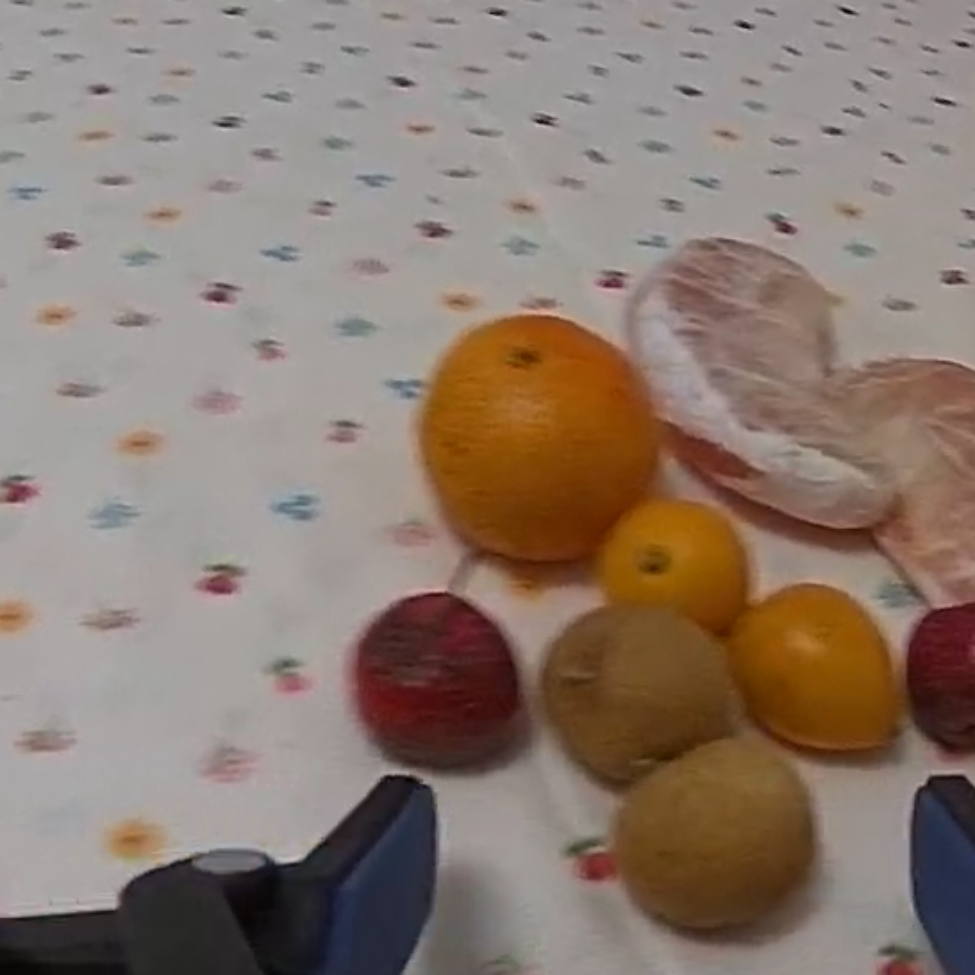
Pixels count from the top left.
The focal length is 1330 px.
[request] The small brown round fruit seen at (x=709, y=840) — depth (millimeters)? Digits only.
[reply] 170
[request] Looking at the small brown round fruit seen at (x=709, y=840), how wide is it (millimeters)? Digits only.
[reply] 28
